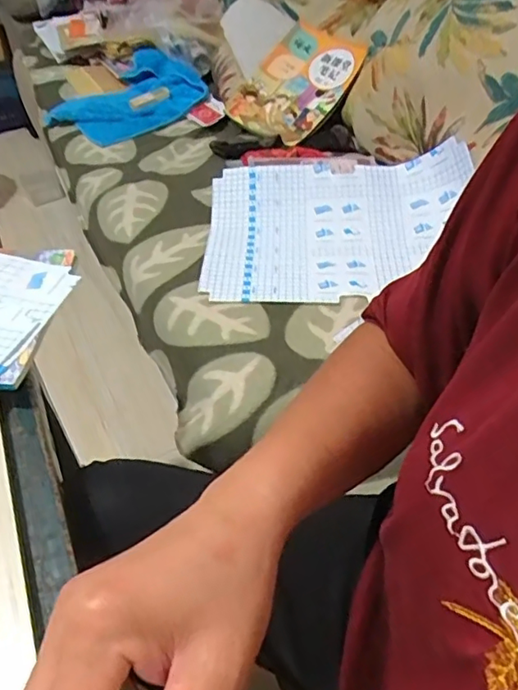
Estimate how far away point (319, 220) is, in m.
0.76
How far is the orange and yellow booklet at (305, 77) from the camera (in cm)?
110.7
